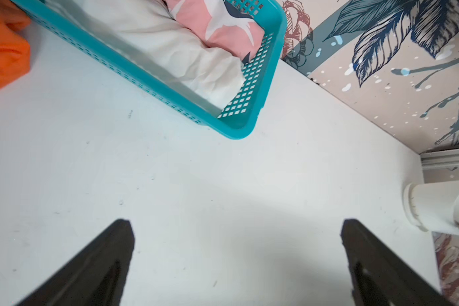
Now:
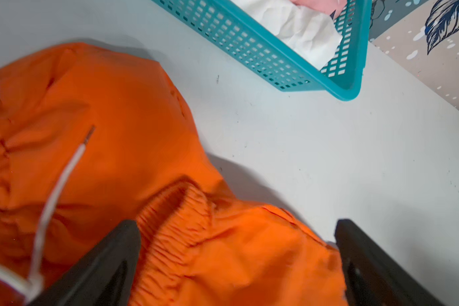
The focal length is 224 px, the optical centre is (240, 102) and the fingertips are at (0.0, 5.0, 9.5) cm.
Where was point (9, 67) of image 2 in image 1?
out of view
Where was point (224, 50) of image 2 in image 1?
[138, 86]
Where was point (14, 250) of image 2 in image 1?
out of view
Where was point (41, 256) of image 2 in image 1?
out of view
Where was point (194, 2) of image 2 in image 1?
[86, 50]
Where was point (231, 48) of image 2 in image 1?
[140, 86]
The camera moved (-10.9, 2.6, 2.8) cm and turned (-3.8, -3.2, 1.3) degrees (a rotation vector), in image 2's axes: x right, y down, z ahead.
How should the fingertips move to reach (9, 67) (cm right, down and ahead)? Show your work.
Same point in image 1: out of view, so can't triangulate
Depth ~ 18.7 cm
Right of the camera = (x - centre x) * depth / focal length = (9 - 240) * 18.7 / 224 = -19.3 cm
Down from the camera = (y - centre y) * depth / focal length = (67 - 102) * 18.7 / 224 = -2.9 cm
From the fingertips = (right, down, depth) - fingertips = (-19.3, -2.9, 18.7) - (0.0, 5.0, 9.5) = (-19.3, -7.9, 9.2) cm
Between the fingers? no
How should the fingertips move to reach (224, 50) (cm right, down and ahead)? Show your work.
Same point in image 1: (138, 86)
Lens distortion: small
With the camera's turn undone = (138, 86) rotated by (3.8, 3.2, -1.3) degrees = (152, 74)
Parallax in x = 152 - 224 = -72 px
Pixels from centre = 152 - 240 = -88 px
Depth = (focal length * move right - pixels from centre * move ahead) / parallax = (224 * (-10.9) - (-88) * 2.8) / (-72) = (-2441.6 - (-246.4)) / (-72) = -2195.2 / (-72) = 30.5 cm
Right of the camera ~ -2.2 cm
Down from the camera ~ -6.7 cm
From the fingertips = (right, down, depth) - fingertips = (-2.2, -6.7, 30.5) - (0.0, 5.0, 9.5) = (-2.2, -11.7, 21.0) cm
Between the fingers? no
